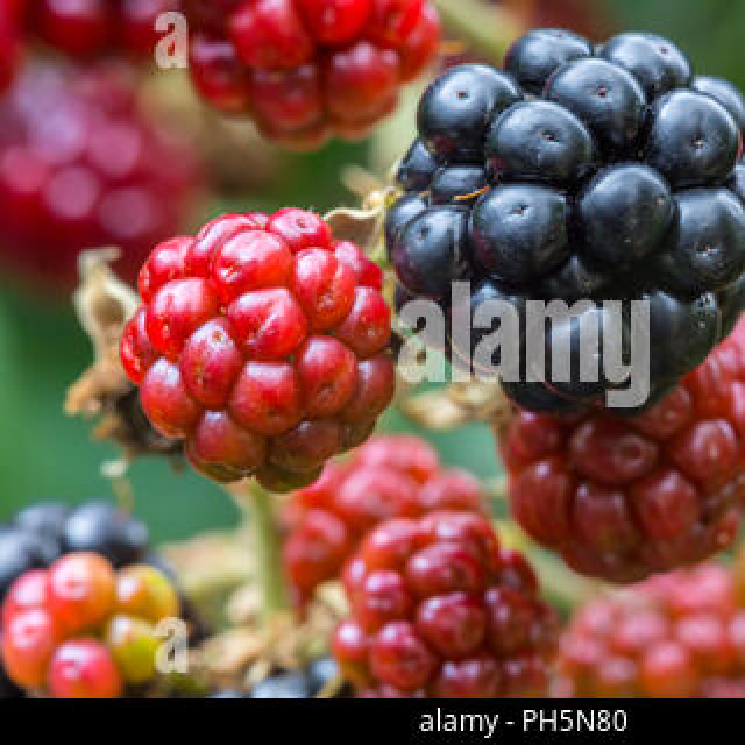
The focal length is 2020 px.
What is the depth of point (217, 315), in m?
0.106
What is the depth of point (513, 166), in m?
0.106
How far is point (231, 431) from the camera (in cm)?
10.5
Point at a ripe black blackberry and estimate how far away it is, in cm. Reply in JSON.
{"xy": [583, 210], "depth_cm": 10.6}
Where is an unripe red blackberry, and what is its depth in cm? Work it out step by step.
Position in the image: (261, 345)
Endpoints: (217, 220), (308, 483)
Size in the image = √((308 − 217)² + (483 − 220)²) = 278 px
True size ≈ 1.5 cm
Depth = focal length × true size ÷ size in the image = 2020 × 1.5 ÷ 278 = 10.9 cm
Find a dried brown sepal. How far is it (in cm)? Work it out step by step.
Position in the image: (105, 366)
Endpoints: (89, 252), (129, 459)
Size in the image = √((129 − 89)² + (459 − 252)²) = 211 px
True size ≈ 1.3 cm
Depth = focal length × true size ÷ size in the image = 2020 × 1.3 ÷ 211 = 12.4 cm
